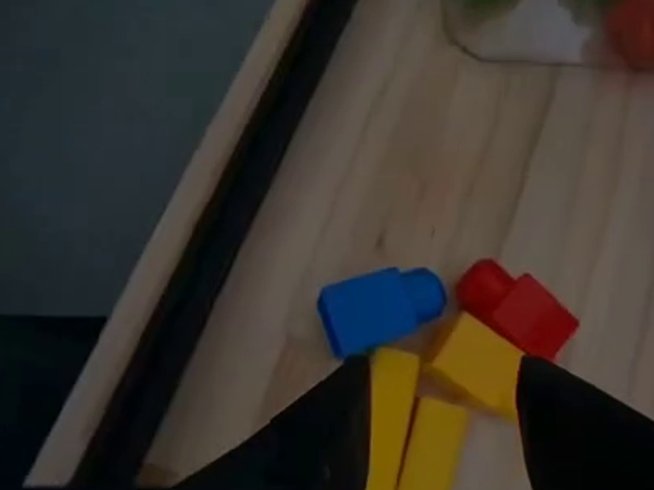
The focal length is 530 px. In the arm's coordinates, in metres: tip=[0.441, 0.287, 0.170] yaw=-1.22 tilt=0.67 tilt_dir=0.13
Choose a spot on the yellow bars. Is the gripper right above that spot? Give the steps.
Yellow bars: pixel (417, 458)
Spot straight below the gripper: (370, 425)
Error right in the image: about 0.021 m
Error up in the image: about -0.016 m
Image right, in the arm's axes = (cos(yaw), sin(yaw)) = (cos(-1.22), sin(-1.22)) = (0.344, -0.939)
Image up, in the arm's axes = (-sin(yaw), cos(yaw)) = (0.939, 0.344)
Move = error right * image right + error up * image up = 0.021 * (0.344, -0.939) + (-0.016) * (0.939, 0.344) = (-0.008, -0.025) m
New position = tip + move = (0.441, 0.287) + (-0.008, -0.025) = (0.433, 0.262) m
Length of the move = sqrt((-0.008)^2 + (-0.025)^2) = 0.026 m
Lined up (within 0.02 m)? 0.026 >= 0.02, so no
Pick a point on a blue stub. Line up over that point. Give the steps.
Blue stub: pixel (379, 306)
Spot straight below the gripper: (370, 425)
Error right in the image: about 0.000 m
Error up in the image: about 0.051 m
Image right, in the arm's axes = (cos(yaw), sin(yaw)) = (cos(-1.22), sin(-1.22)) = (0.344, -0.939)
Image up, in the arm's axes = (-sin(yaw), cos(yaw)) = (0.939, 0.344)
Move = error right * image right + error up * image up = 0.000 * (0.344, -0.939) + 0.051 * (0.939, 0.344) = (0.048, 0.018) m
New position = tip + move = (0.441, 0.287) + (0.048, 0.018) = (0.489, 0.305) m
Length of the move = sqrt(0.048^2 + 0.018^2) = 0.051 m
Lined up already (within 0.02 m)? 0.051 >= 0.02, so no
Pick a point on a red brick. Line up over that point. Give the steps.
Red brick: pixel (519, 306)
Spot straight below the gripper: (370, 425)
Error right in the image: about 0.069 m
Error up in the image: about 0.055 m
Image right, in the arm's axes = (cos(yaw), sin(yaw)) = (cos(-1.22), sin(-1.22)) = (0.344, -0.939)
Image up, in the arm's axes = (-sin(yaw), cos(yaw)) = (0.939, 0.344)
Move = error right * image right + error up * image up = 0.069 * (0.344, -0.939) + 0.055 * (0.939, 0.344) = (0.075, -0.046) m
New position = tip + move = (0.441, 0.287) + (0.075, -0.046) = (0.516, 0.241) m
Length of the move = sqrt(0.075^2 + (-0.046)^2) = 0.088 m
Lined up already (within 0.02 m)? 0.088 >= 0.02, so no
